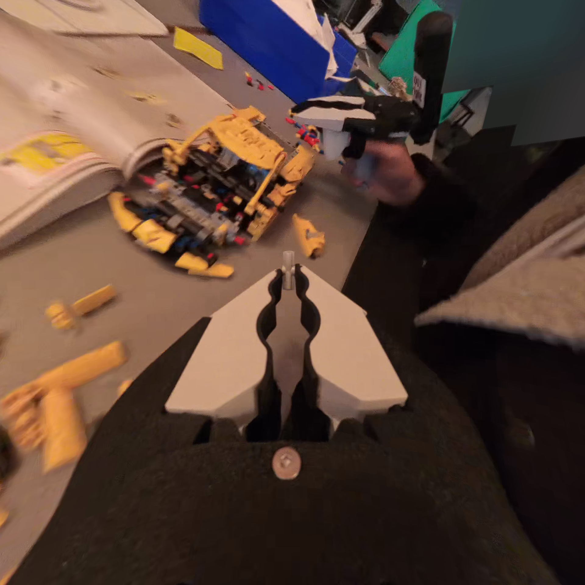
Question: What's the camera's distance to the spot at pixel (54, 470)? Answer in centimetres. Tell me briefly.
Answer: 13.1cm, roughly.

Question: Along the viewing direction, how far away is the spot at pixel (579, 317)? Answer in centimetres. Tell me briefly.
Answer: 15.1cm, roughly.

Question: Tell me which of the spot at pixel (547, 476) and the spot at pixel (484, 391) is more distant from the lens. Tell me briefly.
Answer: Farther: the spot at pixel (484, 391)

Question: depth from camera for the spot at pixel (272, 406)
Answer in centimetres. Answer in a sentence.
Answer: I'd estimate 19.9cm.

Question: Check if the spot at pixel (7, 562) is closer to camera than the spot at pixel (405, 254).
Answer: Yes

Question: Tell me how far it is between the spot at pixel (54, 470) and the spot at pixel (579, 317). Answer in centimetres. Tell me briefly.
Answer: Around 31.4cm, point to point.

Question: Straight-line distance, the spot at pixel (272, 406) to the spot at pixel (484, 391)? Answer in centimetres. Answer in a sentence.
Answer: That's roughly 18.1cm.

